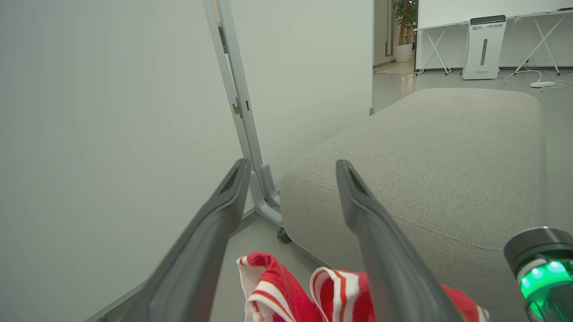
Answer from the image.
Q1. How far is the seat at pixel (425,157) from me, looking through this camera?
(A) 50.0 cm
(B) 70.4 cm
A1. A

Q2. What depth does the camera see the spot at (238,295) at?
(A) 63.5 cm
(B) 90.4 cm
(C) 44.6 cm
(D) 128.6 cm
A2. A

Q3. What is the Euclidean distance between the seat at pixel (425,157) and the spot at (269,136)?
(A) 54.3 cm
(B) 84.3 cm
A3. A

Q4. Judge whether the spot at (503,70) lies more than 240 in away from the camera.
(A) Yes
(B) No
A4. B

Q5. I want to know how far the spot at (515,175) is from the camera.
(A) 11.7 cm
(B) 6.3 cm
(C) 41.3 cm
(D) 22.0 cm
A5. C

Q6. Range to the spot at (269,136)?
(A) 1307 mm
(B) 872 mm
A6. B

